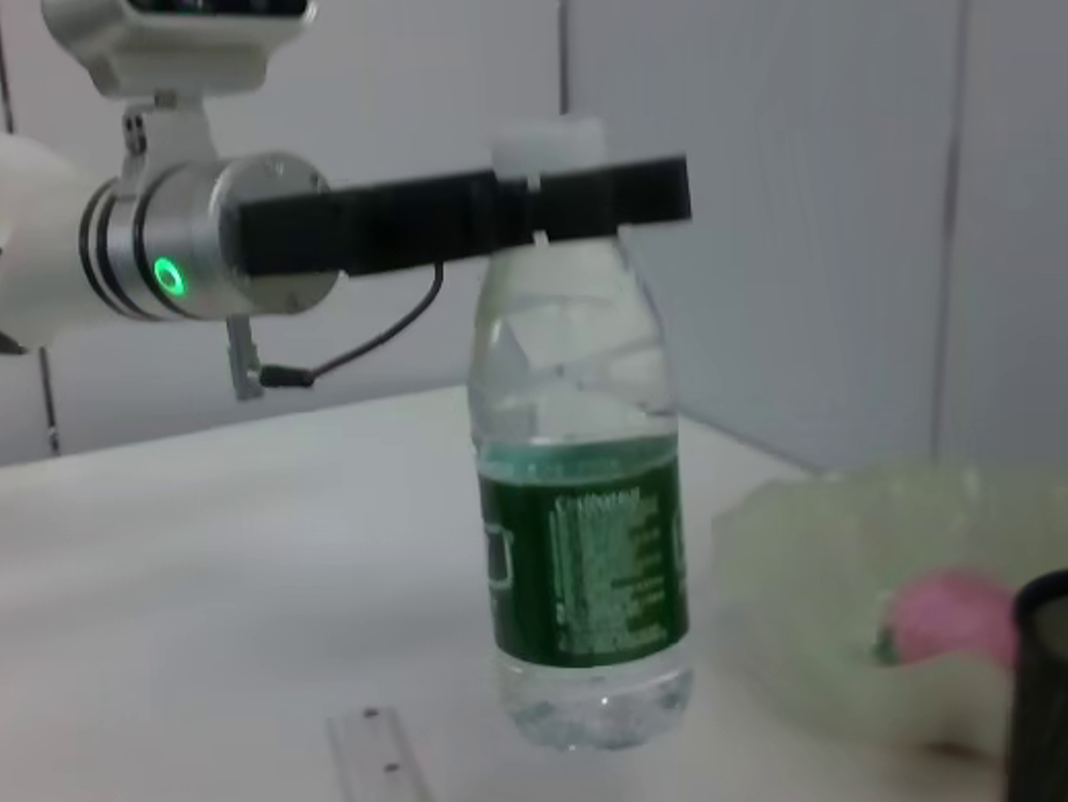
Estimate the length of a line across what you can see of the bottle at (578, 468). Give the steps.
Actual size ≈ 14.9 cm
Edge pixels: (555, 243), (608, 750)
Size in the image = sqrt((608 - 555)^2 + (750 - 243)^2) = 510 px
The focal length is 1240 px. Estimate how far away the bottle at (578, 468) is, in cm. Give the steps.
Distance from the camera = focal length * actual size / size in the image = 1240 * 14.9 / 510 = 36.2 cm
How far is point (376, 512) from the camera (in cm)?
73.8
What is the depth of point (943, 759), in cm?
47.9
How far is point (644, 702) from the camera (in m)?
0.366
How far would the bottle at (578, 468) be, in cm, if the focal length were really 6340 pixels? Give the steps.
Distance from the camera = focal length * actual size / size in the image = 6340 * 14.9 / 510 = 185.2 cm
